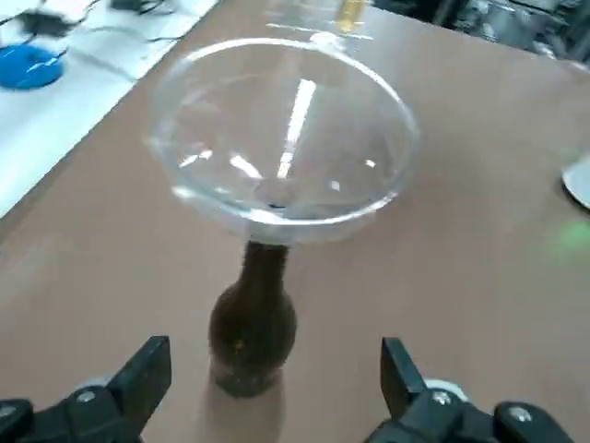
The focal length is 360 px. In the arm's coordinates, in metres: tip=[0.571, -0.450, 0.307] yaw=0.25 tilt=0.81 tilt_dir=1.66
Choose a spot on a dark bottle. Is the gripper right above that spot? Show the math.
Dark bottle: pixel (253, 323)
Going straight down, the gripper lands at: (250, 440)
Error right in the picture: about -0.009 m
Error up in the picture: about 0.060 m
Picture right, in the arm's axes = (cos(yaw), sin(yaw)) = (cos(0.25), sin(0.25)) = (0.969, 0.247)
Picture up, in the arm's axes = (-sin(yaw), cos(yaw)) = (-0.247, 0.969)
Move = error right * picture right + error up * picture up = -0.009 * (0.969, 0.247) + 0.060 * (-0.247, 0.969) = (-0.024, 0.056) m
Goal = tip + move = (0.571, -0.450) + (-0.024, 0.056) = (0.547, -0.394) m
Distance to move = sqrt((-0.024)^2 + 0.056^2) = 0.061 m
Lined up (within 0.02 m)? 0.061 >= 0.02, so no
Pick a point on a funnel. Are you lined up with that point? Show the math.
Funnel: pixel (281, 138)
Going straight down, the gripper lands at: (250, 440)
Error right in the picture: about -0.005 m (as if seen from straight overhead; perspective puts the point's pixel right of the landing spot)
Error up in the picture: about 0.107 m
Picture right, in the arm's axes = (cos(yaw), sin(yaw)) = (cos(0.25), sin(0.25)) = (0.969, 0.247)
Picture up, in the arm's axes = (-sin(yaw), cos(yaw)) = (-0.247, 0.969)
Move = error right * picture right + error up * picture up = -0.005 * (0.969, 0.247) + 0.107 * (-0.247, 0.969) = (-0.031, 0.102) m
Goal = tip + move = (0.571, -0.450) + (-0.031, 0.102) = (0.540, -0.348) m
Distance to move = sqrt((-0.031)^2 + 0.102^2) = 0.107 m
Lined up (within 0.02 m)? 0.107 >= 0.02, so no
